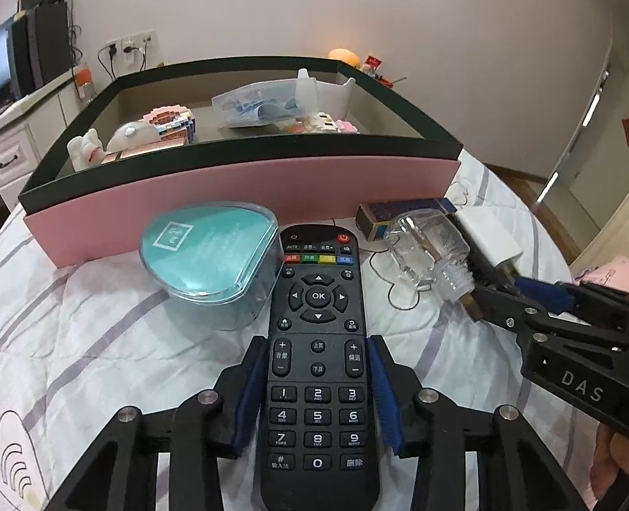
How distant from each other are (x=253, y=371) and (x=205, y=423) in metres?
0.030

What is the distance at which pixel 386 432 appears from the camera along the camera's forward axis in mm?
73

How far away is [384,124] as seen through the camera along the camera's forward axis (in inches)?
9.57

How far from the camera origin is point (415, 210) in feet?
0.556

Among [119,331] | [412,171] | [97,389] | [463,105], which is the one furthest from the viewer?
[463,105]

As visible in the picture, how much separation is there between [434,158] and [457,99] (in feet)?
5.797

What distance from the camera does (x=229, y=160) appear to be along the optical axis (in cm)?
12.6

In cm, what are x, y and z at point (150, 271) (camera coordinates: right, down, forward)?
(-7.1, 0.6, 10.6)

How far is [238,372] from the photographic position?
0.088 m

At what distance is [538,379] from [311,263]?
0.119 metres

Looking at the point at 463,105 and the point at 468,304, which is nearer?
the point at 468,304

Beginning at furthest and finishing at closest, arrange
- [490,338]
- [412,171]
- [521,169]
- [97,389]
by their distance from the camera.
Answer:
[521,169] → [412,171] → [490,338] → [97,389]

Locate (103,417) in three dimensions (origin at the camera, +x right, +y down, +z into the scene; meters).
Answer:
(-0.093, 0.069, 0.080)

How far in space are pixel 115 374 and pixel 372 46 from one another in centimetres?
154.3

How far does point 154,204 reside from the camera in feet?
0.412

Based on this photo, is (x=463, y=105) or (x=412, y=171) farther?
(x=463, y=105)

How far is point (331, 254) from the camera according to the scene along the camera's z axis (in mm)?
148

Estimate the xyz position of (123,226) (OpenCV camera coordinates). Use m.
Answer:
(-0.104, -0.017, 0.127)

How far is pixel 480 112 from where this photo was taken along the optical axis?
1.503 metres

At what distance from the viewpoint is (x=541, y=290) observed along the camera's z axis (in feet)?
0.440

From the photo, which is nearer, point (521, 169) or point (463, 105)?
point (463, 105)

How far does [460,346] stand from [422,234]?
0.067 m

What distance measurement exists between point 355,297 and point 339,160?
0.073 metres
